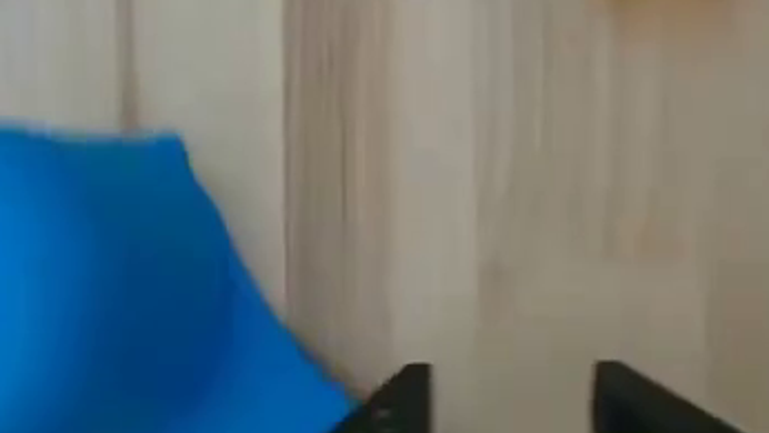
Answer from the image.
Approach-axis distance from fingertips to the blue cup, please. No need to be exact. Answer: 0.03 m
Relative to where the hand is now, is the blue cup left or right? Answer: left
